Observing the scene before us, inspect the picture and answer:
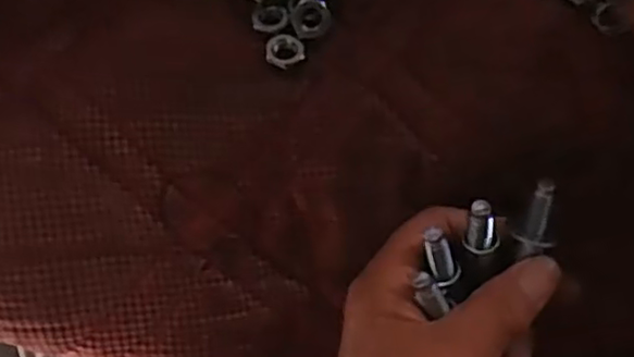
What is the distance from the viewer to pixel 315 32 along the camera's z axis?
0.304 meters

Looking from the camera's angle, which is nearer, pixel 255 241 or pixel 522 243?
pixel 522 243

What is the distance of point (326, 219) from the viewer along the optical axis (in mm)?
304

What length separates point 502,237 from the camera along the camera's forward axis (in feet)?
0.873

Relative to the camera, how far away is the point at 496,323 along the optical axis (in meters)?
0.250

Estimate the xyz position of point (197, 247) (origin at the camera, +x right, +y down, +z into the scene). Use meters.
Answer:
(-0.050, 0.029, 0.304)

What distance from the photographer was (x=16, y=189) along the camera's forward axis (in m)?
0.286

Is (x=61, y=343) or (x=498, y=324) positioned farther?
(x=61, y=343)

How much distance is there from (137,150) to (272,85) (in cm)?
6.1

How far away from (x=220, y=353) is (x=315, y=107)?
11.2 cm

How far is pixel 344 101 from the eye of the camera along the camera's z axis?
298 millimetres

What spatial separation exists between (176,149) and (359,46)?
87mm

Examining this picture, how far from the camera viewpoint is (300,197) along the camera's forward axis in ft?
0.993

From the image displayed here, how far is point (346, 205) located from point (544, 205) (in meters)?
0.081

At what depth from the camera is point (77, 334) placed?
0.295 m

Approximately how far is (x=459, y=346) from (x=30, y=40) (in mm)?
210

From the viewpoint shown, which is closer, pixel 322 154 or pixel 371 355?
pixel 371 355

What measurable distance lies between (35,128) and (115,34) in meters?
0.052

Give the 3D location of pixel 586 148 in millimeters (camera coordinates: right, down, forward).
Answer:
(110, -12, 292)

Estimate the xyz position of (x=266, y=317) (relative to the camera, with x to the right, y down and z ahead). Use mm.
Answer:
(-22, 60, 315)

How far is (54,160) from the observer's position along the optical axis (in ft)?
0.952
